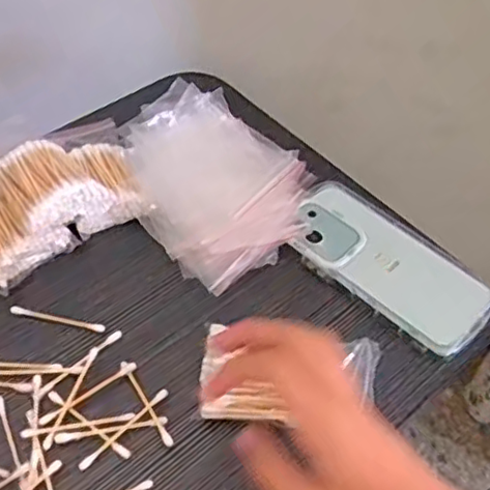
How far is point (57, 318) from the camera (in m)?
0.457
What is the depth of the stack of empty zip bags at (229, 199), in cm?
51.4
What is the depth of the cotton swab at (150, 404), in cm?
41.3
